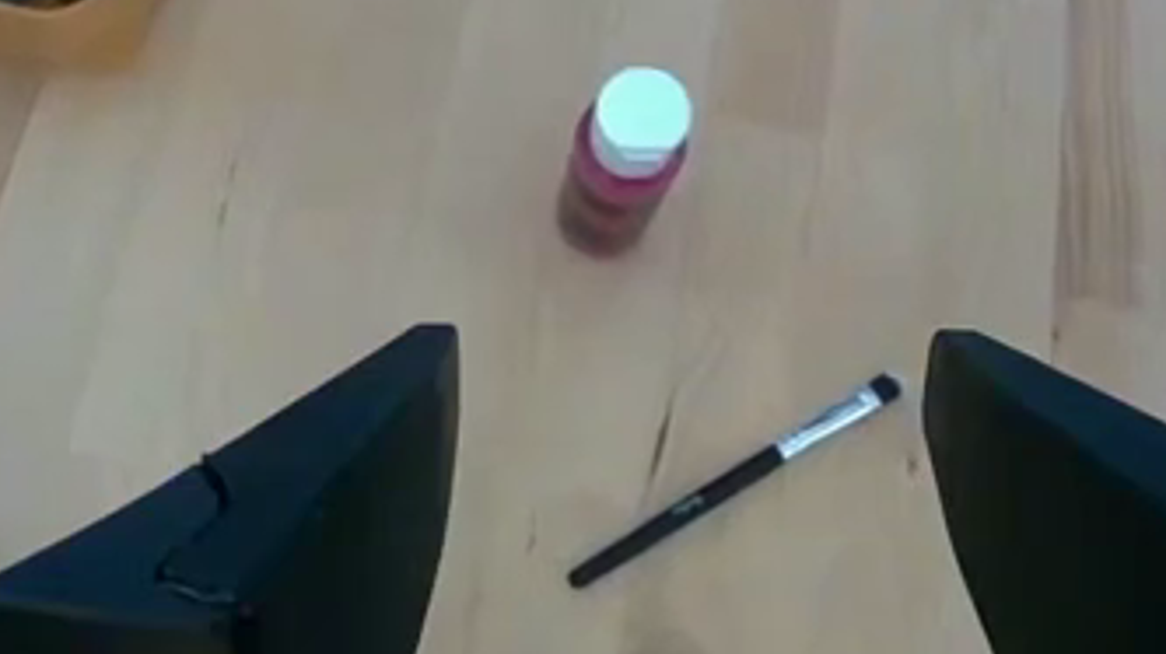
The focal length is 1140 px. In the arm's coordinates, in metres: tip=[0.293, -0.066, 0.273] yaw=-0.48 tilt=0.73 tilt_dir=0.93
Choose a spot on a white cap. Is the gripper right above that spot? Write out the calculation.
White cap: pixel (639, 120)
Where the gripper would land: (497, 547)
Error right in the image ≈ 0.030 m
Error up in the image ≈ 0.108 m
Image right, in the arm's axes = (cos(yaw), sin(yaw)) = (cos(-0.48), sin(-0.48)) = (0.887, -0.462)
Image up, in the arm's axes = (-sin(yaw), cos(yaw)) = (0.462, 0.887)
Move = error right · image right + error up · image up = 0.030 · (0.887, -0.462) + 0.108 · (0.462, 0.887) = (0.077, 0.082) m
Target = tip + move = (0.293, -0.066) + (0.077, 0.082) = (0.370, 0.016) m
Length of the move = √(0.077² + 0.082²) = 0.112 m
Lined up (within 0.02 m)? 0.112 ≥ 0.02, so no
